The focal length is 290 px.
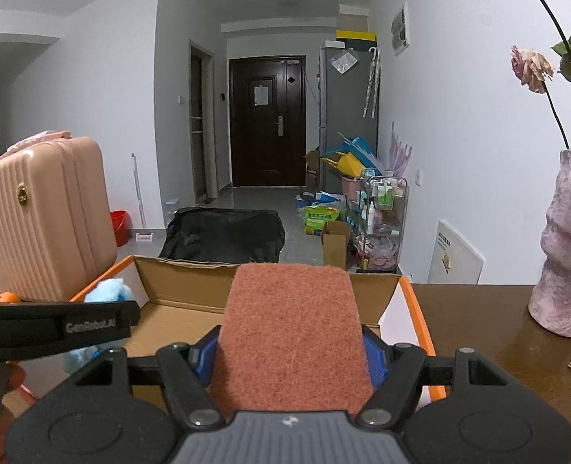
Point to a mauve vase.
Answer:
(570,246)

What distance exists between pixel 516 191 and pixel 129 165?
9.218 feet

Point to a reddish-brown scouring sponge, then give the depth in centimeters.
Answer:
(291,325), 12.5 centimeters

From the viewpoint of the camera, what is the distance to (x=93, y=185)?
1.175 feet

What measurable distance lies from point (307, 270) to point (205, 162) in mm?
3878

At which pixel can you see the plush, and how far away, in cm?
(110,291), 17.8 cm

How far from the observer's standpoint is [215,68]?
358.6 centimetres

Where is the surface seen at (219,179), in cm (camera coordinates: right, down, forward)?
(-95.3, -77.2, 416.5)

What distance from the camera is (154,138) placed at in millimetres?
2329

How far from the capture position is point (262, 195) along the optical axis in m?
4.18

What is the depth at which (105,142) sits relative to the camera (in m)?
2.35

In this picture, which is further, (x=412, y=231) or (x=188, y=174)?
(x=188, y=174)

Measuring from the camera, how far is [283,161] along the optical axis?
4.53 m

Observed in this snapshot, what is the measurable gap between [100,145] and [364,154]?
7.872ft

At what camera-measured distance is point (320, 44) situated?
3.77 m

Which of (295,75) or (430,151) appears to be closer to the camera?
(430,151)

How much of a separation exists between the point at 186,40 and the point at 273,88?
1.75 metres

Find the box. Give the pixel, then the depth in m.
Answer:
(185, 281), 0.334 m

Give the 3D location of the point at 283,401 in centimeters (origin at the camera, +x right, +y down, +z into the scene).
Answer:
(-0.1, 6.1, 9.3)

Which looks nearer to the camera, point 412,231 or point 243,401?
point 243,401

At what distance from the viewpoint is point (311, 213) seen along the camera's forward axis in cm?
248.0
